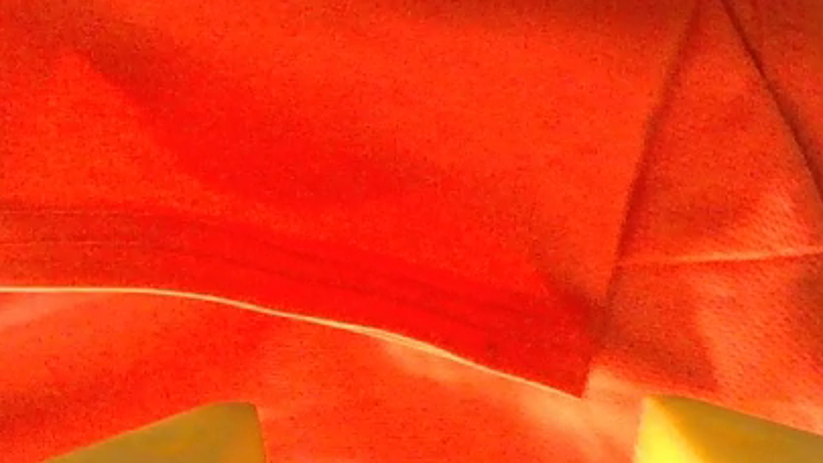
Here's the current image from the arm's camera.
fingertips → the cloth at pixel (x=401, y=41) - 3.4 in.
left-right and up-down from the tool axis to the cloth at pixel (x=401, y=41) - Left: 0.3 in and up: 0.9 in.
